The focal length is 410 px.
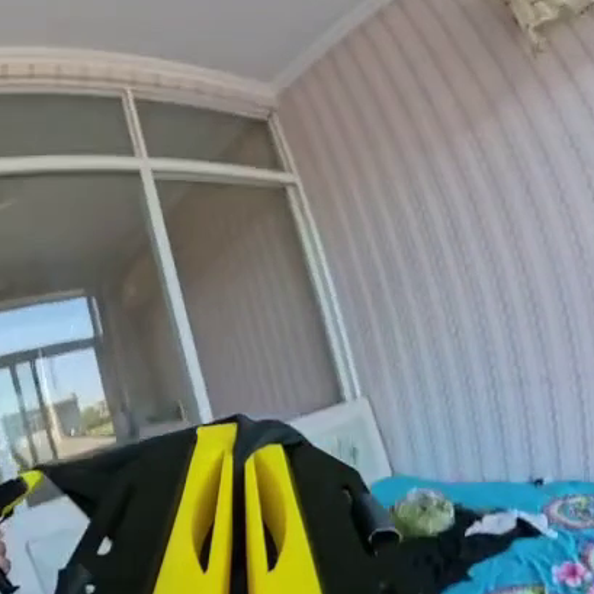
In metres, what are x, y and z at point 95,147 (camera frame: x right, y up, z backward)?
(-0.931, 0.783, -1.837)

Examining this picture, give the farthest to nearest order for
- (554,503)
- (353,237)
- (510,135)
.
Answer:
(353,237)
(510,135)
(554,503)

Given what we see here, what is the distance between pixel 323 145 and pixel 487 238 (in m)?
1.08

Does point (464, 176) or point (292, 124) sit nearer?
point (464, 176)

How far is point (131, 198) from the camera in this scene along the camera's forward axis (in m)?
1.87

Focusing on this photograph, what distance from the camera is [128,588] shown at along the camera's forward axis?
0.05 meters

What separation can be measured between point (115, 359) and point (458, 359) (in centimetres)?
153.1

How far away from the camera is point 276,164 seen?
256.2cm

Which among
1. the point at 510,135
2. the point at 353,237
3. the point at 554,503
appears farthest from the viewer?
the point at 353,237

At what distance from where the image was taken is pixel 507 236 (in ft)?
5.44

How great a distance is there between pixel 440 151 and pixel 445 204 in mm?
245

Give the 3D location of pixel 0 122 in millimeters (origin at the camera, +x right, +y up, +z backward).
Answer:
(-1317, 936, -1592)

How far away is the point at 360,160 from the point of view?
2.17 meters

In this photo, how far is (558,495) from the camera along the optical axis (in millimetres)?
1307

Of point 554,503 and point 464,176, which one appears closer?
point 554,503

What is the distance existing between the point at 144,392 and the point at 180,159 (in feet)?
4.18

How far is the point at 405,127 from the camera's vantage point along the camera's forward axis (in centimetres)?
197.4

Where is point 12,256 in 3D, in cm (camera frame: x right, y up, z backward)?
(-116.2, 24.3, -147.8)

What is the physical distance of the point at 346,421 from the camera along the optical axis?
1978 millimetres

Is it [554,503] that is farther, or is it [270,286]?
[270,286]

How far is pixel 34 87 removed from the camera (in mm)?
1718

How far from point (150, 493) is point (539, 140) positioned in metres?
1.91

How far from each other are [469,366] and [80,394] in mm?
1697
